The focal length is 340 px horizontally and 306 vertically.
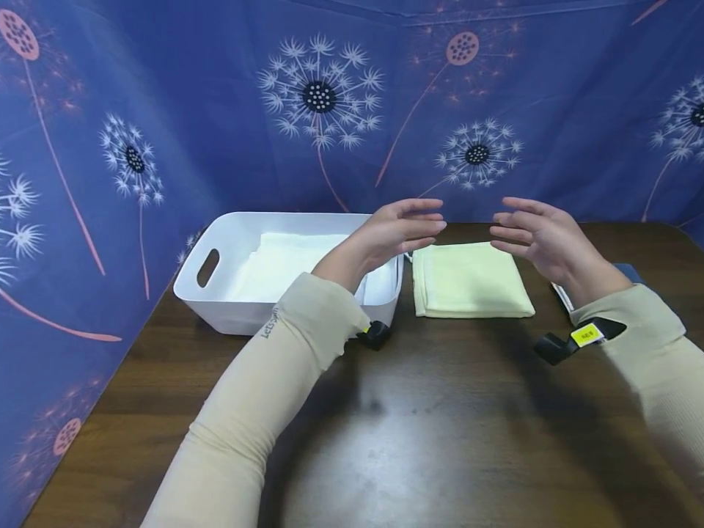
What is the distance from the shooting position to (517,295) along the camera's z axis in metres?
0.541

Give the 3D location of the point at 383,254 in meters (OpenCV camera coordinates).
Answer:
(0.034, -0.012, 0.361)

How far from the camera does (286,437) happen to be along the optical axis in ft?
1.440

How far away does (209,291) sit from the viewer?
1.756ft

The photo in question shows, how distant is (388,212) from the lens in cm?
38.1

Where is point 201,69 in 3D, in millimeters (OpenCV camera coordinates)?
(-213, -307, 506)

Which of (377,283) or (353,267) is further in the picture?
(377,283)

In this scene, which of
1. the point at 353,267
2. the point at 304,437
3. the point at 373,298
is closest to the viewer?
the point at 353,267

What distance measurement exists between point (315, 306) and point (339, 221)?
36.2cm

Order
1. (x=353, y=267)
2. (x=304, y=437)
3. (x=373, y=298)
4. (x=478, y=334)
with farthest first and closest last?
(x=373, y=298)
(x=478, y=334)
(x=304, y=437)
(x=353, y=267)

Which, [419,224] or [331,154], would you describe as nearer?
[419,224]

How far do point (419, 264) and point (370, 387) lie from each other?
25.7 centimetres

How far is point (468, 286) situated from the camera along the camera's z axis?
0.561m

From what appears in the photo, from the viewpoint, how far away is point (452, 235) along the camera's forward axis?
682 millimetres

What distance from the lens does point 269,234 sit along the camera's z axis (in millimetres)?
608

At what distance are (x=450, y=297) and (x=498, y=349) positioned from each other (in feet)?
0.373

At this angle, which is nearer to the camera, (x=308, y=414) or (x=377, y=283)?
(x=308, y=414)

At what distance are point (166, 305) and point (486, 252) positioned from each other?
0.576 meters

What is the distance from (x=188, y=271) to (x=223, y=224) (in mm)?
116

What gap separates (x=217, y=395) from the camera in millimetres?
279

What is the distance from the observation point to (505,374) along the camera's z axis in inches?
18.35

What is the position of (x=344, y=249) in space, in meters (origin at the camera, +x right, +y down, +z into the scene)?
(-0.007, -0.017, 0.340)

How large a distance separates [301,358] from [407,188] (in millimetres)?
456
